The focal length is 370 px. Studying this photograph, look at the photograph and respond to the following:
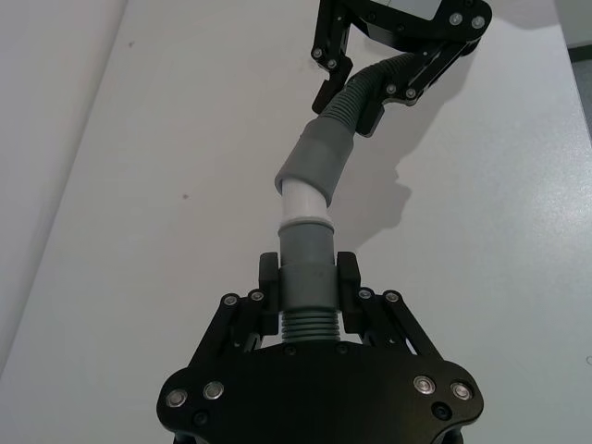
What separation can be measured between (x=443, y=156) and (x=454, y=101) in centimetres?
6.6

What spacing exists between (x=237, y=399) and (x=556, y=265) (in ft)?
0.757

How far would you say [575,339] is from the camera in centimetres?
20.9

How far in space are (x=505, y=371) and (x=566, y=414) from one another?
33 mm

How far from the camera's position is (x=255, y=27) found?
0.439 metres

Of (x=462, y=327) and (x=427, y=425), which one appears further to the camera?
(x=462, y=327)

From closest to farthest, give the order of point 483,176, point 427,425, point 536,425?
point 427,425
point 536,425
point 483,176

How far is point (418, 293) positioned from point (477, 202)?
8.6cm

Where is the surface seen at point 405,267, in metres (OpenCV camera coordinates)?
(0.076, 0.030, 0.250)

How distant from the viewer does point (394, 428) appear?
8.7 cm

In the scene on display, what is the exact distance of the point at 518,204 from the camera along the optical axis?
0.259 m

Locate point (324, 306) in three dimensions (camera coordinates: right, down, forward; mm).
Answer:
(11, 32, 142)

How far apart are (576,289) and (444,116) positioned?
0.170 m

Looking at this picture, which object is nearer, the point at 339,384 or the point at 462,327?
the point at 339,384

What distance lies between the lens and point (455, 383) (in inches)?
3.88

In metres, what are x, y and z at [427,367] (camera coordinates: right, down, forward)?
(0.037, 0.041, 0.102)

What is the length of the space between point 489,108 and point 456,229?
12.8 cm

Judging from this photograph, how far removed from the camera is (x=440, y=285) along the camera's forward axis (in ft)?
0.785

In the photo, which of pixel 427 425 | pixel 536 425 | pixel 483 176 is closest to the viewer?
pixel 427 425

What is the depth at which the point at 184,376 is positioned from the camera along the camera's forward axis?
0.100 metres

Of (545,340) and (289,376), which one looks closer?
(289,376)

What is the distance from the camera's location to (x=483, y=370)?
0.210 metres

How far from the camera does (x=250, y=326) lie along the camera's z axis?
0.129 meters
